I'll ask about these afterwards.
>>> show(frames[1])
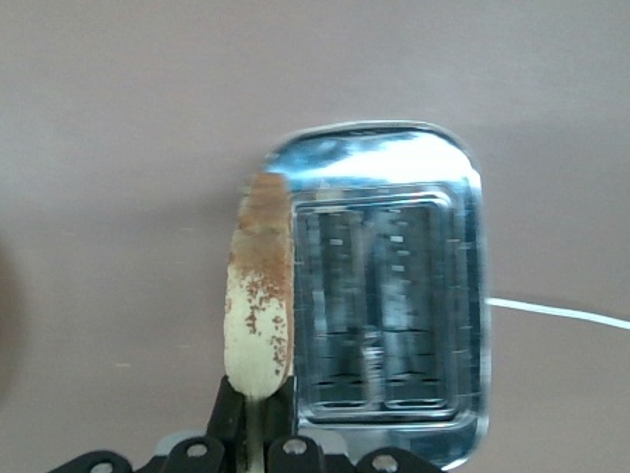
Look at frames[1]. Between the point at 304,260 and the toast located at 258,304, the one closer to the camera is the toast located at 258,304.
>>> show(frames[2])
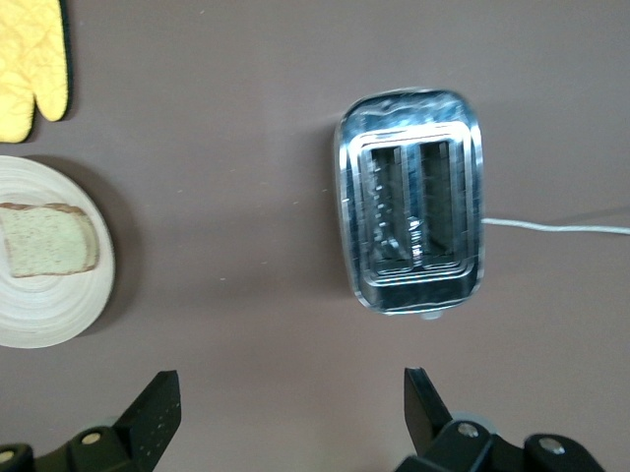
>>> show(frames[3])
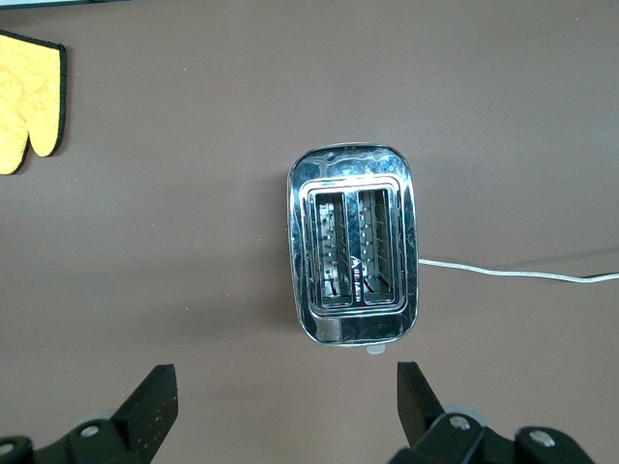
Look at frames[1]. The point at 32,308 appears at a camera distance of 0.596m.
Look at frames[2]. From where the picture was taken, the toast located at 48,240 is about 0.574m away.
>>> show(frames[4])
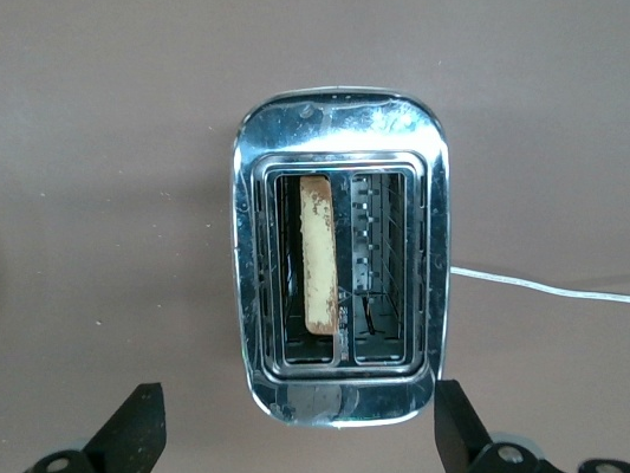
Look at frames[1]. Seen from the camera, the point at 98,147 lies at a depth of 0.557m.
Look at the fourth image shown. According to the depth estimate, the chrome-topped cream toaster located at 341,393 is 0.341m from the camera.
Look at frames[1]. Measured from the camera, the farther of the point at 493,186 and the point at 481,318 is the point at 493,186.
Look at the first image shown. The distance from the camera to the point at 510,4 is 0.496m.
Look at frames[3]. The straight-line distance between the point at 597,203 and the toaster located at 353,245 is 0.467m.
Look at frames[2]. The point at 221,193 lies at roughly 0.594m from the camera.
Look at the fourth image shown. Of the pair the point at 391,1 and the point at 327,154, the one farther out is the point at 391,1.
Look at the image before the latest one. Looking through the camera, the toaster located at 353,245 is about 0.452m away.
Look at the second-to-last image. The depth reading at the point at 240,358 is 0.649m.
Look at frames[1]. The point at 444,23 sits 0.504m from the camera.
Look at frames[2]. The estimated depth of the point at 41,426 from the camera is 0.678m.
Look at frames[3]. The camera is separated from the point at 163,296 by 0.641m.
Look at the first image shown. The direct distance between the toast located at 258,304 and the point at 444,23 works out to 0.439m.
